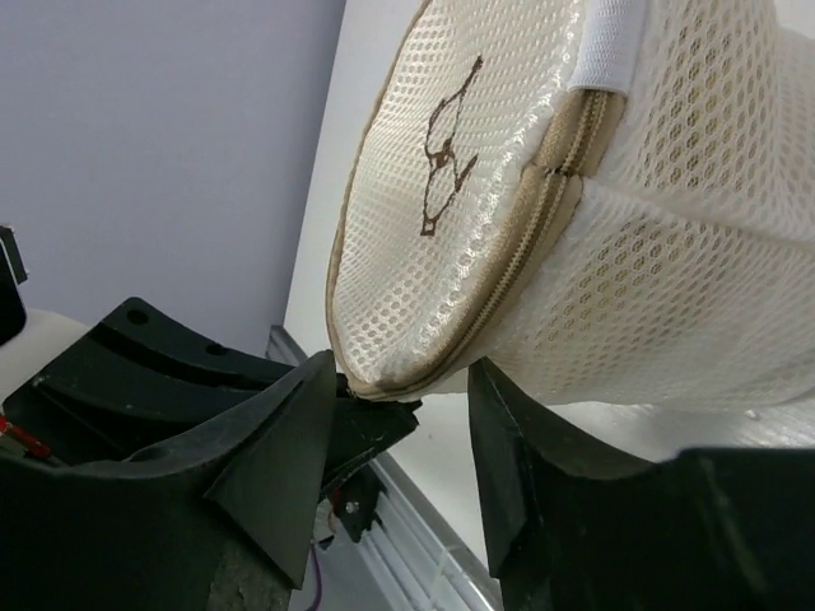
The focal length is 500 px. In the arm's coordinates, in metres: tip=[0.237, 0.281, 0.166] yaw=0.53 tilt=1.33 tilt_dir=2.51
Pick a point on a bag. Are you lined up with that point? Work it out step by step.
Bag: pixel (578, 209)
Where the gripper would land, going straight down: (399, 365)
Gap right in the picture ~ 0.065 m
Gap up in the picture ~ 0.027 m
Picture right, in the arm's axes = (cos(yaw), sin(yaw)) = (cos(0.53), sin(0.53)) = (0.863, 0.506)
Picture up, in the arm's axes = (-sin(yaw), cos(yaw)) = (-0.506, 0.863)
Move = gap right * picture right + gap up * picture up = 0.065 * (0.863, 0.506) + 0.027 * (-0.506, 0.863) = (0.042, 0.056) m
Target = tip + move = (0.237, 0.281) + (0.042, 0.056) = (0.279, 0.337) m
Distance to move = sqrt(0.042**2 + 0.056**2) = 0.070 m
Lined up (within 0.02 m)? 0.070 >= 0.02, so no
